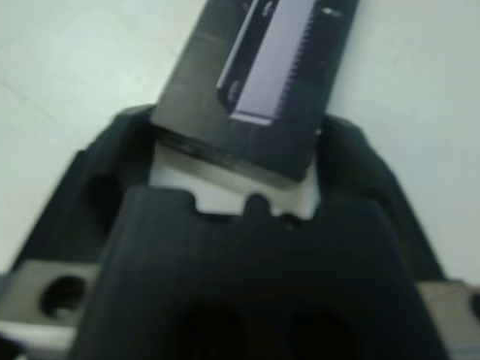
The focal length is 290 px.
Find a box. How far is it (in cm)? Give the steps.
Position in the image: (243, 102)
Edges: (201, 15), (338, 64)
Apparent span = √((338 − 201)² + (64 − 15)²) = 145 px
Physical span ≈ 5.3 cm
Depth = focal length × physical span ÷ apparent span = 290 × 5.3 ÷ 145 = 10.6 cm
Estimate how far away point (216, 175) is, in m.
0.111
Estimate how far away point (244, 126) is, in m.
0.095
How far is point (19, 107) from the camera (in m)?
0.111
